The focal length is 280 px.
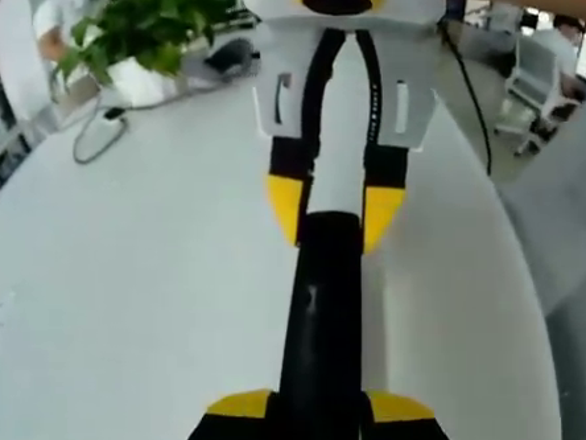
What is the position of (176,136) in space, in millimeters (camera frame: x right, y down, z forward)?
(-178, -129, 388)

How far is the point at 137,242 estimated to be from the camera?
0.249 m

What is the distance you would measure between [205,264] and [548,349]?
28.7 centimetres

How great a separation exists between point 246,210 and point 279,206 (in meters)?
0.099

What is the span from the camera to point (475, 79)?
2.227 m

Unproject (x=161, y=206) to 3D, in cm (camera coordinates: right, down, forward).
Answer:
(-14.2, -1.7, 28.0)

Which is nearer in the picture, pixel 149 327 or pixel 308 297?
pixel 308 297

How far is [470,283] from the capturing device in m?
0.179

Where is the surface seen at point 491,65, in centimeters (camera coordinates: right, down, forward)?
(223.5, -192.7, 231.3)

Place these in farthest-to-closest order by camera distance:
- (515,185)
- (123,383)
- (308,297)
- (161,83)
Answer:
(161,83) → (515,185) → (123,383) → (308,297)

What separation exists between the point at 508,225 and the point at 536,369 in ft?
0.460

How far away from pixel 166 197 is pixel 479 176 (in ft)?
1.139

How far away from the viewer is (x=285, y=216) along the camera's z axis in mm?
165

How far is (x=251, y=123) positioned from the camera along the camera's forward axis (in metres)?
0.376

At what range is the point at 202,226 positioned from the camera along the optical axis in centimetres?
25.1

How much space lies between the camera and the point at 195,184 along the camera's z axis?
29.7 centimetres

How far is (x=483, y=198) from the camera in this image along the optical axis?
0.777 ft

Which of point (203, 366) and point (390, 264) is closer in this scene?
point (203, 366)

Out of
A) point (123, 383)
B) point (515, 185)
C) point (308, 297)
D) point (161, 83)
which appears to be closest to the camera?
point (308, 297)

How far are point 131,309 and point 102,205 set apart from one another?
7.11 inches

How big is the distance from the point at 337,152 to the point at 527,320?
0.825 feet

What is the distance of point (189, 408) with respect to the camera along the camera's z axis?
0.144 meters

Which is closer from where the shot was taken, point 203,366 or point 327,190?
point 203,366
